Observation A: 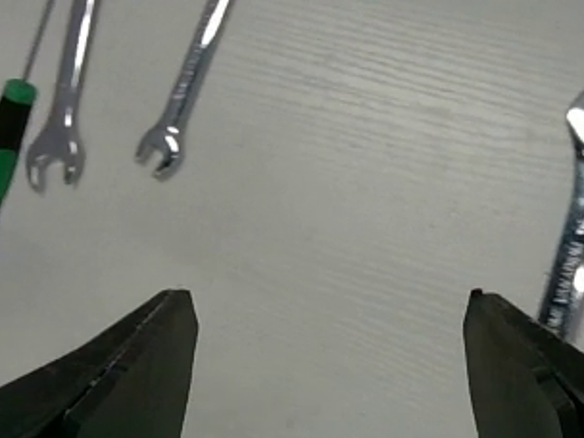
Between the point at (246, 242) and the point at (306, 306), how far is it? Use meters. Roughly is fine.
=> 0.04 m
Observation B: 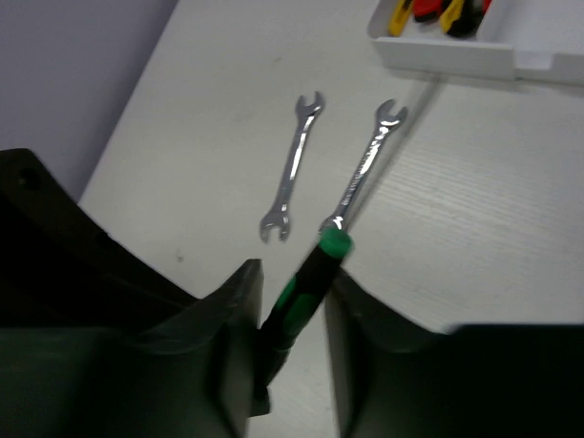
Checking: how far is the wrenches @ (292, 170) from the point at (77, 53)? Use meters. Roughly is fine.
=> 0.43 m
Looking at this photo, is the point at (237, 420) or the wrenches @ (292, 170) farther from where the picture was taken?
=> The wrenches @ (292, 170)
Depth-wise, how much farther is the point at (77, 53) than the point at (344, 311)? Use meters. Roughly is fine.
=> 0.49 m
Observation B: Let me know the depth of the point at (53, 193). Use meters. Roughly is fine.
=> 0.13 m
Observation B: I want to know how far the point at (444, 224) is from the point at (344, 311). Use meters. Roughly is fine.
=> 0.24 m
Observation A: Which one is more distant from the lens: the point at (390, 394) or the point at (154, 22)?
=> The point at (154, 22)
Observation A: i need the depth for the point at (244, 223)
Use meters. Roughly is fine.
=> 0.36 m
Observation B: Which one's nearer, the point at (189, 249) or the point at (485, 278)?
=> The point at (485, 278)
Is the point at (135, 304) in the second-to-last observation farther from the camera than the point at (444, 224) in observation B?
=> Yes
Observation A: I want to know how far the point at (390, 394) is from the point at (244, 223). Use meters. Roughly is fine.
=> 0.11 m
